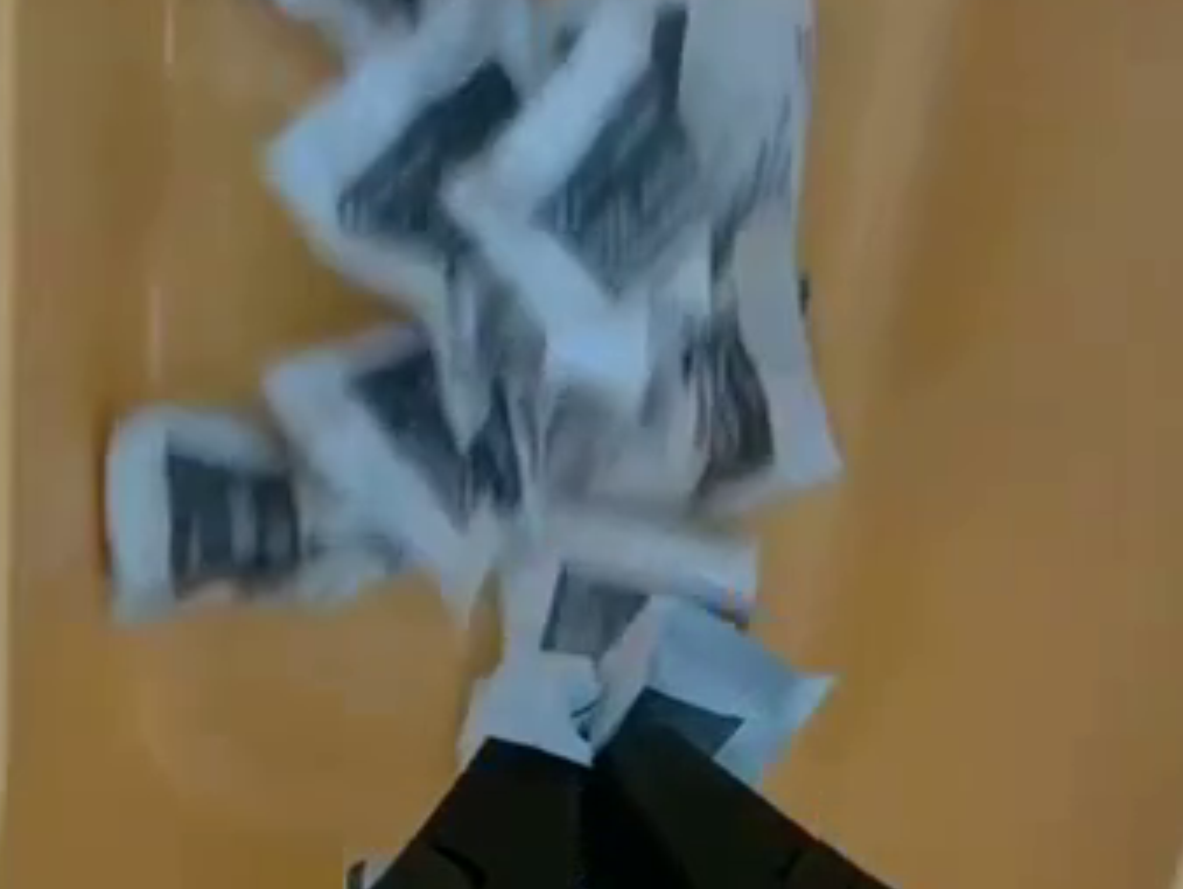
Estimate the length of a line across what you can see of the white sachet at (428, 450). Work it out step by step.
Actual size ≈ 3.7 cm
Edge pixels: (323, 348), (509, 529)
Size in the image = √((509 − 323)² + (529 − 348)²) = 260 px
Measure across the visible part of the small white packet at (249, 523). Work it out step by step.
Actual size ≈ 2.7 cm
Edge pixels: (240, 417), (256, 595)
Size in the image = √((256 − 240)² + (595 − 417)²) = 179 px
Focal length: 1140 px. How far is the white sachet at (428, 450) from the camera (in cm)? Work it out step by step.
Distance from the camera = focal length × actual size ÷ size in the image = 1140 × 3.7 ÷ 260 = 16.2 cm
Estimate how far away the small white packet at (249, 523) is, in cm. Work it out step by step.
Distance from the camera = focal length × actual size ÷ size in the image = 1140 × 2.7 ÷ 179 = 17.2 cm
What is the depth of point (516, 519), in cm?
16.9
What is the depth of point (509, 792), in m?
0.082
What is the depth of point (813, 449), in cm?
17.3
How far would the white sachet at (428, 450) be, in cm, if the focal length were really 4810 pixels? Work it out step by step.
Distance from the camera = focal length × actual size ÷ size in the image = 4810 × 3.7 ÷ 260 = 68.5 cm
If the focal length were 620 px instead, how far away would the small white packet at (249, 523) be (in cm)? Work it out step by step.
Distance from the camera = focal length × actual size ÷ size in the image = 620 × 2.7 ÷ 179 = 9.4 cm
